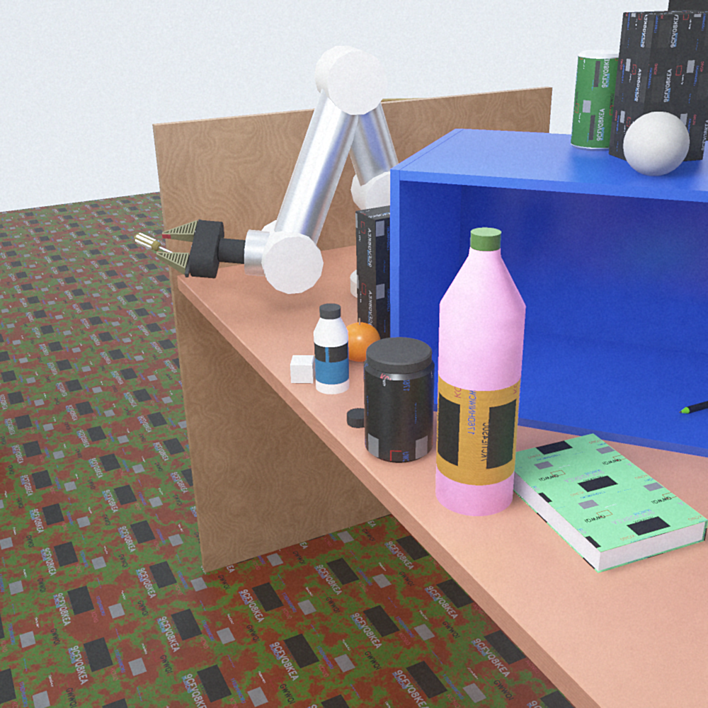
Prompt: The book at 603,503: less than 500 millimetres from camera? Answer yes or no.
Response: No.

Prompt: Point 512,276: less than 590 millimetres from camera? Answer yes or no.
Response: No.

Prompt: Point 286,304: less than 1000 millimetres from camera? Answer yes or no.
Response: No.

Prompt: The bottle at 479,382: less than 2000 millimetres from camera? Answer yes or no.
Response: Yes.

Prompt: The can at 594,99: less than 400 millimetres from camera? Answer yes or no.
Response: No.

Prompt: Point 549,380: less than 3000 millimetres from camera? Answer yes or no.
Response: Yes.

Prompt: Which is farther from the spot the photo was taken from, point 42,574 or the screwdriver at 149,242? Reply in plain English.
Response: Out of point 42,574 and the screwdriver at 149,242, the one further from the camera is point 42,574.

